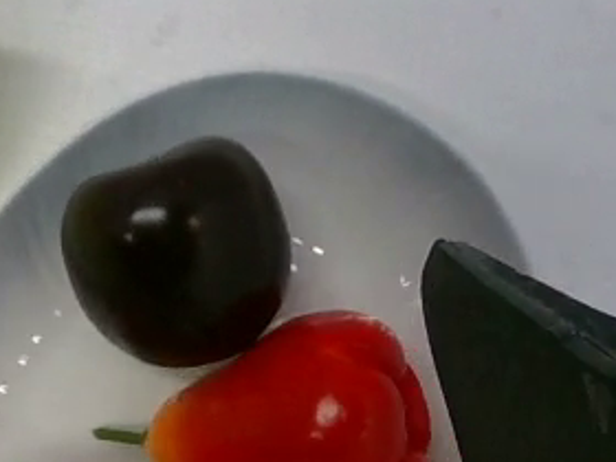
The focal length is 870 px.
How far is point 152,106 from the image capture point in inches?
10.00

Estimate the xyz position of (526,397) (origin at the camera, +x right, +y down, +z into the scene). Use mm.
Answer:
(26, 20, 115)

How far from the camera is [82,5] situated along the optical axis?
0.906 ft

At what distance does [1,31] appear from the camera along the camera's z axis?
27.3 centimetres

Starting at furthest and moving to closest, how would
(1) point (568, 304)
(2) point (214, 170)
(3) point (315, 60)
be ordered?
(3) point (315, 60), (2) point (214, 170), (1) point (568, 304)

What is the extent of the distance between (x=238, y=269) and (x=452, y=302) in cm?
8.6

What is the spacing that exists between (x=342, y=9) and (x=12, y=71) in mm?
110

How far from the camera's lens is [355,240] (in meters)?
0.268

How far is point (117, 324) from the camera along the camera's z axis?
0.224 metres

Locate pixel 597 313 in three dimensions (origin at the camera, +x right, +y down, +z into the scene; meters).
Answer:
(0.035, 0.010, 0.114)

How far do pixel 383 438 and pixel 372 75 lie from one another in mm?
119

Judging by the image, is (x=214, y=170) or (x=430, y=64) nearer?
(x=214, y=170)

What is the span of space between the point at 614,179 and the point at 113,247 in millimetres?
160

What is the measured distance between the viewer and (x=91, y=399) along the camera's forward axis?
0.852 ft

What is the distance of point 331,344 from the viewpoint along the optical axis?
0.710 feet

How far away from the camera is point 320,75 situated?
0.260 meters

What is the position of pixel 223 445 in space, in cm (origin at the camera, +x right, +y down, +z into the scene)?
(-2.2, 5.3, 22.3)

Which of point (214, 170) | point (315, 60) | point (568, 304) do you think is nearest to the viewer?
point (568, 304)

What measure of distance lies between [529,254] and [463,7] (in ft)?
0.266

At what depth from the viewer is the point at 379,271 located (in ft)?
0.879

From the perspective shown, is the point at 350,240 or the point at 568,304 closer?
the point at 568,304

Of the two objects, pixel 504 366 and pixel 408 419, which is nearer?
pixel 504 366
